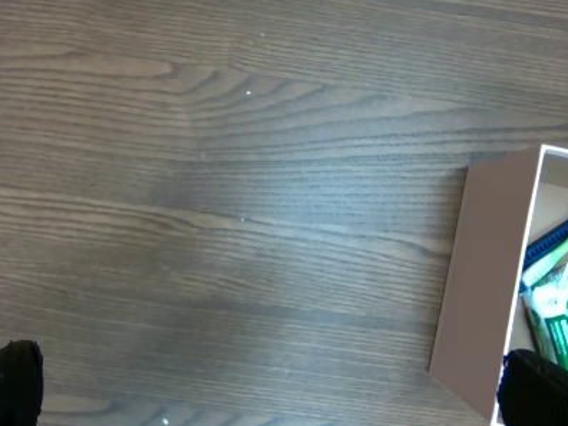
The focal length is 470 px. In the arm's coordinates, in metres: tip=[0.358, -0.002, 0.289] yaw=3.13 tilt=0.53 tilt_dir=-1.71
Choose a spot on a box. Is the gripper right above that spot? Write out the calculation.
Box: pixel (529, 187)
Spot straight below the gripper: (247, 266)
Offset right in the picture: about 0.184 m
Offset up in the picture: about 0.059 m
Picture right, in the arm's axes = (cos(yaw), sin(yaw)) = (cos(3.13), sin(3.13)) = (-1.000, 0.012)
Picture up, in the arm's axes = (-sin(yaw), cos(yaw)) = (-0.012, -1.000)
Move = offset right * picture right + offset up * picture up = 0.184 * (-1.000, 0.012) + 0.059 * (-0.012, -1.000) = (-0.185, -0.057) m
Goal = tip + move = (0.358, -0.002) + (-0.185, -0.057) = (0.173, -0.059) m
Length of the move = sqrt((-0.185)^2 + (-0.057)^2) = 0.194 m
Lined up (within 0.02 m)? 0.194 >= 0.02, so no
